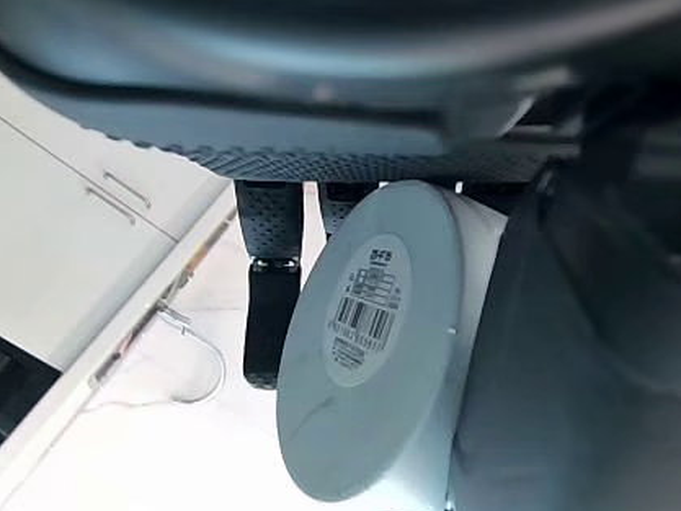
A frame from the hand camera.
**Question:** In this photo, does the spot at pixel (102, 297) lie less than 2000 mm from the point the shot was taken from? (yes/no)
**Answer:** yes

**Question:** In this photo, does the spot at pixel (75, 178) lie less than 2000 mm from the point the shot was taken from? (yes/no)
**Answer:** yes

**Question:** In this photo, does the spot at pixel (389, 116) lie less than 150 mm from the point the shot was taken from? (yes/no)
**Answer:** yes

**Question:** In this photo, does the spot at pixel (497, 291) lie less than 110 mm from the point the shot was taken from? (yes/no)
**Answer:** yes

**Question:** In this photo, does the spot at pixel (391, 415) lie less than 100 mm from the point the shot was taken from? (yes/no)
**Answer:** yes

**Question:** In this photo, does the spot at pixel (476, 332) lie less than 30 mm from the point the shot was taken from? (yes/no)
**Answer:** no

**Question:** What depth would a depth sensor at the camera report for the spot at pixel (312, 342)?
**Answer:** approx. 107 mm

